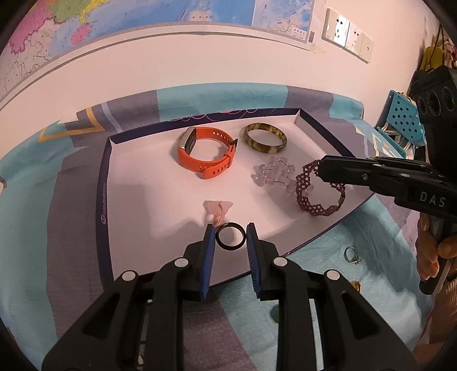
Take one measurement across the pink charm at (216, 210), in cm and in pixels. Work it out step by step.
Actual size ≈ 2.3 cm
Opposite edges: (203, 203), (225, 215)
Size in the image = √((225 - 203)² + (215 - 203)²) = 25 px
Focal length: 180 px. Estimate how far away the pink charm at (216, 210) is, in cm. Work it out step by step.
Depth = focal length · actual size / size in the image = 180 · 2.3 / 25 = 16.6 cm
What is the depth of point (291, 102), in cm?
33.7
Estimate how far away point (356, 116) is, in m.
0.445
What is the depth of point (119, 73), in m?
0.190
